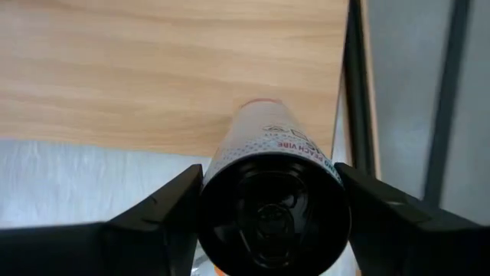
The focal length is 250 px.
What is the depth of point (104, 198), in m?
0.304
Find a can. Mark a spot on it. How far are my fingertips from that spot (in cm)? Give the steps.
Where the fingertips would meet: at (268, 179), depth ≈ 10.9 cm
Can: at (274, 221), depth ≈ 8.4 cm
Forward = object depth - fingertip depth = 8.4 - 10.9 = -2.5 cm
Right of the fingertips ≈ 0.0 cm
Down from the fingertips ≈ 1.0 cm
Straight-line distance = sqrt(forward^2 + right^2 + down^2) = sqrt((-2.5)^2 + 0.0^2 + 1.0^2) = 2.7 cm
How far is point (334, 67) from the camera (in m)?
0.265
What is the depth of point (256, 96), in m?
0.264
